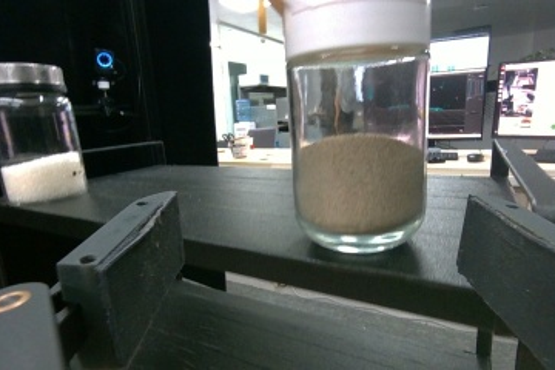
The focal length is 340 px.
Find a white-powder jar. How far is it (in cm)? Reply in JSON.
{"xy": [34, 134], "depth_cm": 23.3}
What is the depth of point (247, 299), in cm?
37.2
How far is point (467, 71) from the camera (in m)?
1.623
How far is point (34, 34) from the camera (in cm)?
109.9
